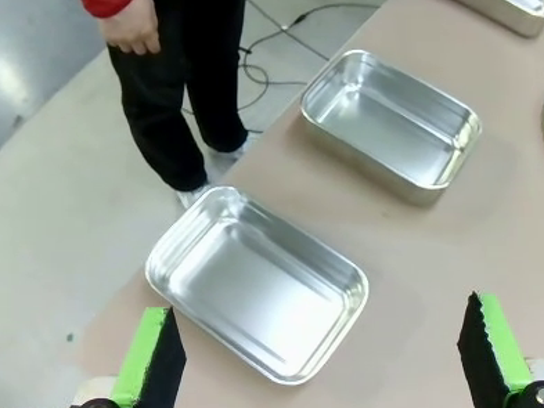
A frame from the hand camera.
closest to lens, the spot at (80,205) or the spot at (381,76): The spot at (381,76)
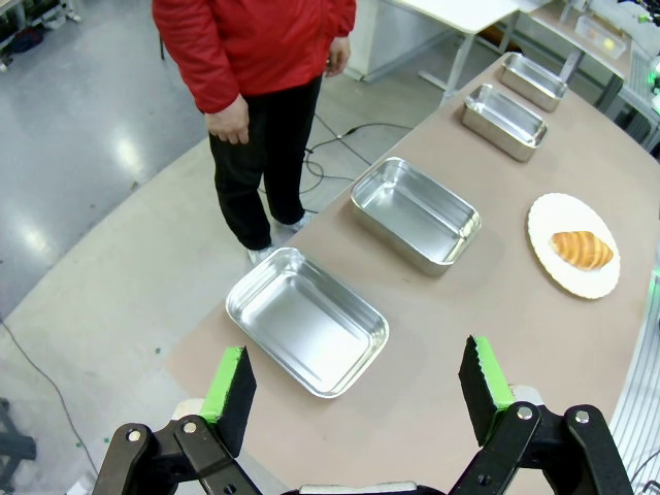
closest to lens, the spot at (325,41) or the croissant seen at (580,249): The croissant seen at (580,249)
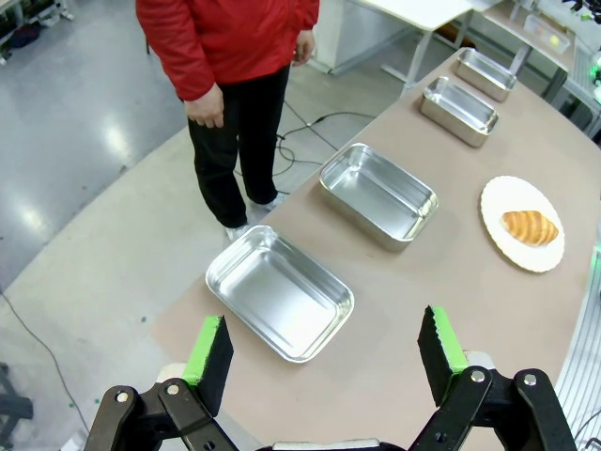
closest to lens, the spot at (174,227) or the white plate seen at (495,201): The white plate seen at (495,201)
